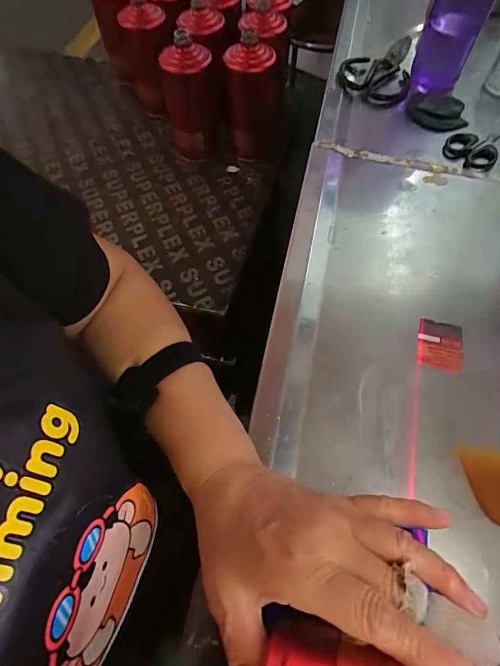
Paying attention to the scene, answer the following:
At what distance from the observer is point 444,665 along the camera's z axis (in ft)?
0.550

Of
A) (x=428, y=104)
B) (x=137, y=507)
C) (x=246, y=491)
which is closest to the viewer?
(x=246, y=491)

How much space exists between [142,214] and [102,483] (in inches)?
20.28

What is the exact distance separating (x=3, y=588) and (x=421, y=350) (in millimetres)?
343

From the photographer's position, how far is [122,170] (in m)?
0.682

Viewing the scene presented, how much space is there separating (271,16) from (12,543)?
0.645 meters

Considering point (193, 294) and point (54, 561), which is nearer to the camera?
point (54, 561)

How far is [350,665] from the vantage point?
17.7 centimetres

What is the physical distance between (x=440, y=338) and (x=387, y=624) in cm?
26.0

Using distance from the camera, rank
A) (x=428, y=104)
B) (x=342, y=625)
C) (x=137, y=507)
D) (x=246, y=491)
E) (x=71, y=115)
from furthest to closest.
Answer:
(x=71, y=115) > (x=428, y=104) > (x=137, y=507) > (x=246, y=491) > (x=342, y=625)

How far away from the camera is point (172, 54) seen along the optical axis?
22.06 inches

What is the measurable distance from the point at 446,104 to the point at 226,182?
1.127 ft

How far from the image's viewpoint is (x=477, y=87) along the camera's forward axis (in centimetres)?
54.3

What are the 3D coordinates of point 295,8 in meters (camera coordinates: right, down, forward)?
(0.103, -0.737, 0.890)

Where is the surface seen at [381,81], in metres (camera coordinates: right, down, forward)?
(0.183, -0.351, 0.545)

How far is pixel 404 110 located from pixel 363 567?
55.2cm

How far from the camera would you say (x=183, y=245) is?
0.618 meters

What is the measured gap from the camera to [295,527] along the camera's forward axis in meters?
0.205

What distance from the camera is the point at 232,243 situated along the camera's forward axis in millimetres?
640

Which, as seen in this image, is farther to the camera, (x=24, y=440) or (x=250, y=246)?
(x=250, y=246)

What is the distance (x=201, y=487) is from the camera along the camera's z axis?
23.7cm

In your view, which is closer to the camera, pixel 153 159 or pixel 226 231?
pixel 226 231

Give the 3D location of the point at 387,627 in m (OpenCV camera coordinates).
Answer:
(0.061, 0.130, 0.173)
